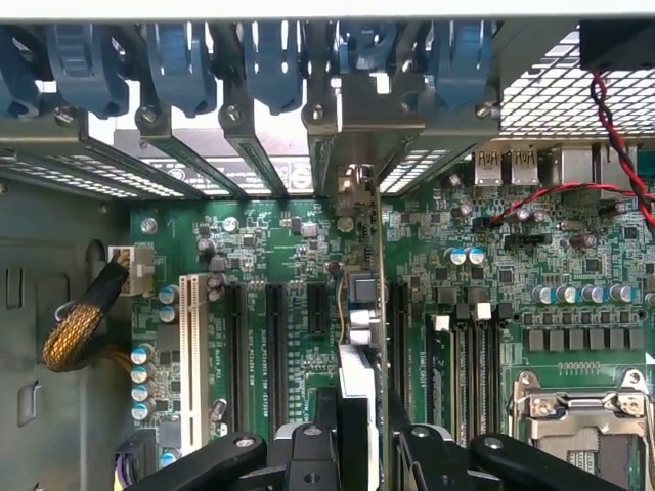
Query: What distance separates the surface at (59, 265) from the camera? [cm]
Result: The camera is 16.3 centimeters from the surface at (59, 265).
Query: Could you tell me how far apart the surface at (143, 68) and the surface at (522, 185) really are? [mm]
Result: Best guess: 174 millimeters.
